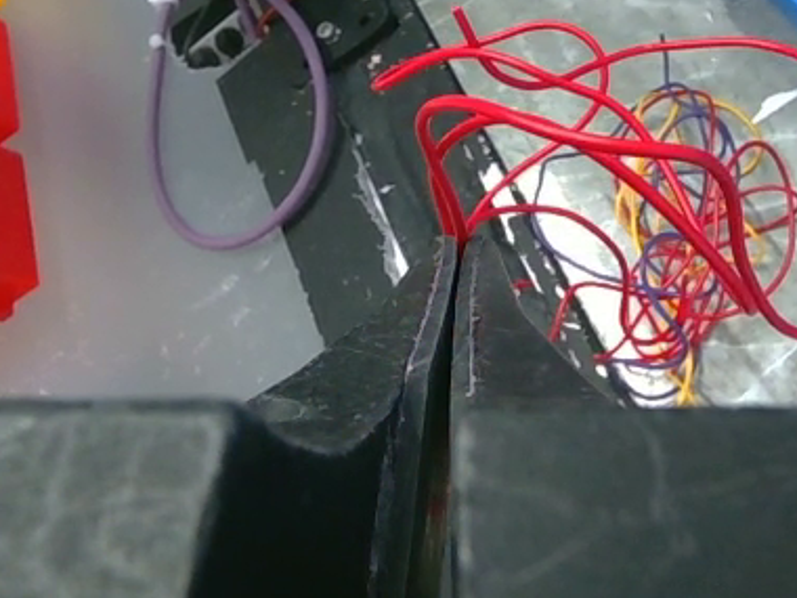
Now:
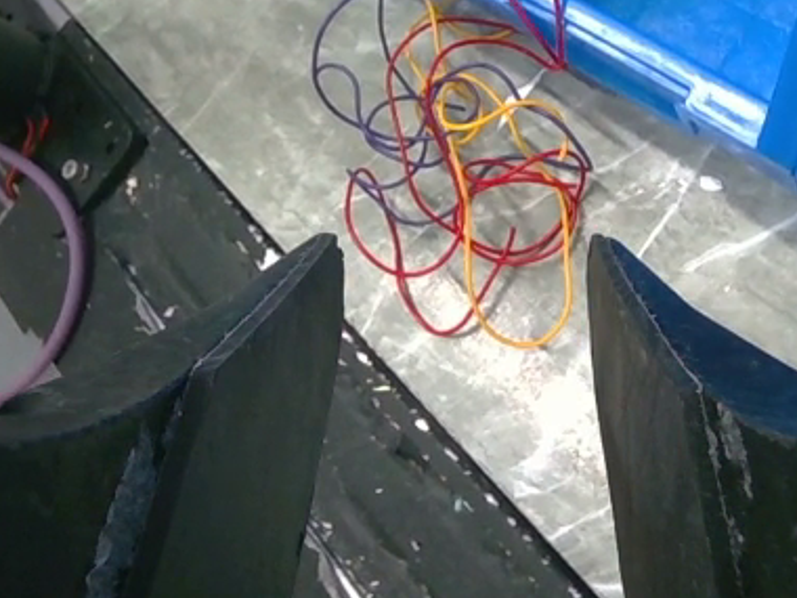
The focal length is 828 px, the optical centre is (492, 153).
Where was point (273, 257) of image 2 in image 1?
[496, 173]
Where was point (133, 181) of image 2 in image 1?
[377, 57]
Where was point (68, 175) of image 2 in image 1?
[322, 34]
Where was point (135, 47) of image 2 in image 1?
out of view
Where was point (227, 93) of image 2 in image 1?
[486, 2]
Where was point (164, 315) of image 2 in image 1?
[381, 191]
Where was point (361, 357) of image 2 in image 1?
[559, 291]
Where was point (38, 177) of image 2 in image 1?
[296, 25]
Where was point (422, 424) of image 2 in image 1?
[602, 370]
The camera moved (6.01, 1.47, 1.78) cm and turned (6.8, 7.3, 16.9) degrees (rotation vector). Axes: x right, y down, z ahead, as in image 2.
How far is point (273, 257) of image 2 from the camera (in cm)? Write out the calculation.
In image 1: (496, 173)
Lens distortion: small
Without the rotation = (496, 173) rotated by (-6.8, -7.3, -16.9) degrees = (411, 285)
Shift in x = 411 − 273 = 138 px
Pixels from centre = 411 − 492 = -81 px
Depth = (focal length × move right − pixels from centre × move ahead) ÷ shift = (828 × 6.01 − (-81) × 1.78) ÷ 138 = (4976.28 − (-144.18)) ÷ 138 = 5120.46 ÷ 138 = 37.1 cm
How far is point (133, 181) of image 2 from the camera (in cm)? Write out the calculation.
In image 1: (377, 57)
Lens distortion: small
Without the rotation = (377, 57) rotated by (-6.8, -7.3, -16.9) degrees = (260, 207)
Shift in x = 260 − 133 = 127 px
Pixels from centre = 260 − 492 = -232 px
Depth = (focal length × move right − pixels from centre × move ahead) ÷ shift = (828 × 6.01 − (-232) × 1.78) ÷ 127 = (4976.28 − (-412.96)) ÷ 127 = 5389.24 ÷ 127 = 42.4 cm
